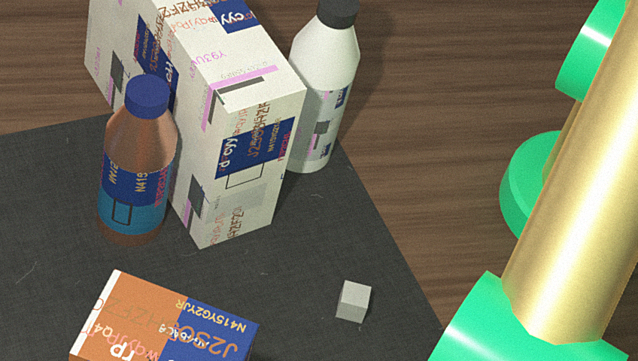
Estimate the camera's range to the cube at (353, 301). Use centimeters. Just the number.
Answer:
102.5
Does the box at (209, 102) lie beyond 70 cm of the camera?
Answer:
yep
What distance is the bottle at (324, 80) from the camera at (centimeters)? Just the number.
Answer:
103.6
Where along the depth axis is pixel (199, 279), counting from the camera (centimeters)? Just the number.
Answer:
103.6
I'd like the distance from the camera to pixel (524, 109). Use centimeters. Just the number.
Answer:
121.4
